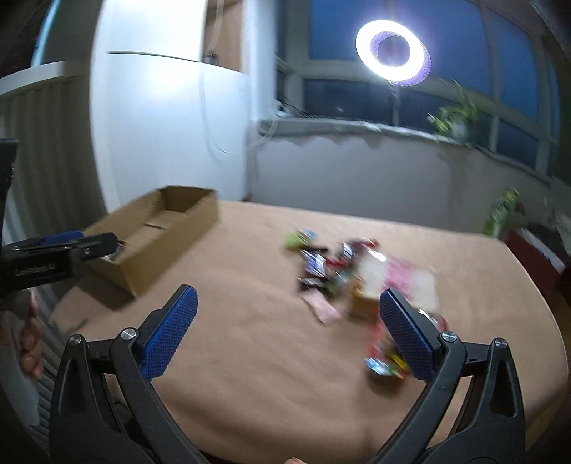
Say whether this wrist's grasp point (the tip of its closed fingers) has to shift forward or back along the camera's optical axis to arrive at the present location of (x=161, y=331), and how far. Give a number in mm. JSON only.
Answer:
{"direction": "back", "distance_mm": 61}

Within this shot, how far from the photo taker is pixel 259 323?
0.22 m

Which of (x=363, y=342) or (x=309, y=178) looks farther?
(x=309, y=178)

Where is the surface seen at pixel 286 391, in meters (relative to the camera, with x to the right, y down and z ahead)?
(0.000, 0.141, 0.150)

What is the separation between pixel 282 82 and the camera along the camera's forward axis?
1252 millimetres

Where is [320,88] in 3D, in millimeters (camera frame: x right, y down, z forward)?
(244, -985, 1339)

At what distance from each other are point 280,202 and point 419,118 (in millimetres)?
1192

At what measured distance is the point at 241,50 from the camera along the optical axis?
0.67 m

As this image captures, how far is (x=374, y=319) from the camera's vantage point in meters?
0.22

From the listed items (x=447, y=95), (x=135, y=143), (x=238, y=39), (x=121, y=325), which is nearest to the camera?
(x=121, y=325)

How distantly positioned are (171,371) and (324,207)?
2.670ft

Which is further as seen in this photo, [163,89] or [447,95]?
[447,95]

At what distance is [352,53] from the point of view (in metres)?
1.13

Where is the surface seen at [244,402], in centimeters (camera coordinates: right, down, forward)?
(-3.5, 14.7, 13.8)

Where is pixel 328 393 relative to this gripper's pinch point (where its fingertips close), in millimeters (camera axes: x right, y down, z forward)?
(35, 107, 17)

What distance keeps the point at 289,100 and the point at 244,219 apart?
1.28m

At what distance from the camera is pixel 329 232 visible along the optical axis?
0.40 metres

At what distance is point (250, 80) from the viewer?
747 millimetres

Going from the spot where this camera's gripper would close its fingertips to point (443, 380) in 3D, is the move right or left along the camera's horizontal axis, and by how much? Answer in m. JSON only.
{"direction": "right", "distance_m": 0.045}

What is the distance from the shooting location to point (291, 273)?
0.30 meters

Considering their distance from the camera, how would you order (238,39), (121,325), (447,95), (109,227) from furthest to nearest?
(447,95) > (238,39) > (109,227) > (121,325)

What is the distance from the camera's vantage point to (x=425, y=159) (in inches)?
27.25

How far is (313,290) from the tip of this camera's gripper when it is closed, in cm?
14.4

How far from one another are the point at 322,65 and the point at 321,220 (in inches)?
54.46

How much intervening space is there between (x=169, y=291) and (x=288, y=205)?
730 mm

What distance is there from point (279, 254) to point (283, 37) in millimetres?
1590

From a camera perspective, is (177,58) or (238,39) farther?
(238,39)
